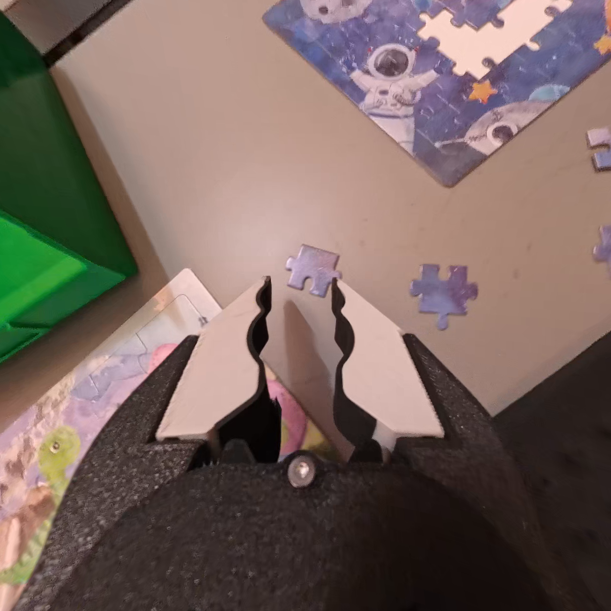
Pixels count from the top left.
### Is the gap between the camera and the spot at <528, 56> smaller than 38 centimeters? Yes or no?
yes

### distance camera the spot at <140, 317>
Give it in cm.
18.8 centimeters

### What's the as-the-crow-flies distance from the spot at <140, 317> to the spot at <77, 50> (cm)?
27.4 centimeters

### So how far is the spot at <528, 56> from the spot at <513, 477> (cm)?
26.0 centimeters

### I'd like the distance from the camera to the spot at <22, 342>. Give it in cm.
16.6 centimeters

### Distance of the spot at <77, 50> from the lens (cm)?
24.4 centimeters

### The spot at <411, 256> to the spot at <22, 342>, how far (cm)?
25.7 centimeters

